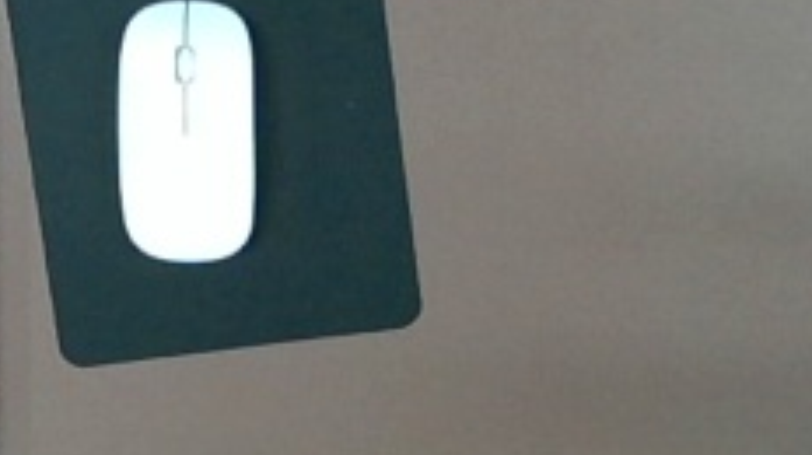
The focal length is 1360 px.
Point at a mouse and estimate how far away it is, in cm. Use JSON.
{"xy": [183, 54], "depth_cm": 58.5}
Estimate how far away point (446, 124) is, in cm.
60.2
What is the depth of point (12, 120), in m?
0.60
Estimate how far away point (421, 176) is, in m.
0.60
